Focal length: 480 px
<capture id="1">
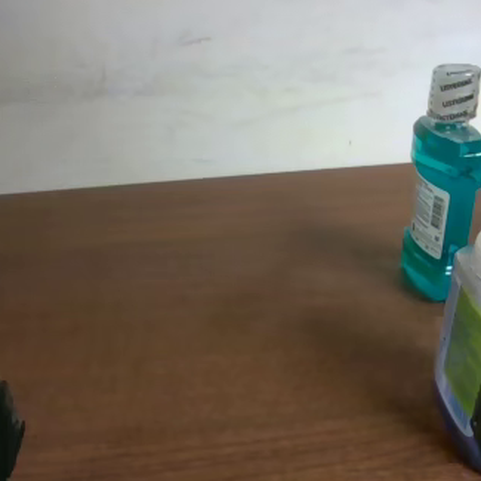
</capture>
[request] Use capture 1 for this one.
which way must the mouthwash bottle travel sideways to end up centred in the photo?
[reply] left
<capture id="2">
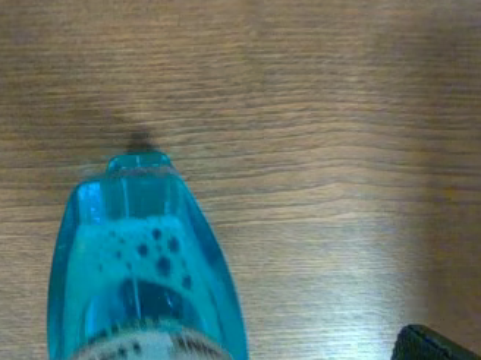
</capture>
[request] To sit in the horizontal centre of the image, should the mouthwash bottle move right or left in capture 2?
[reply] right
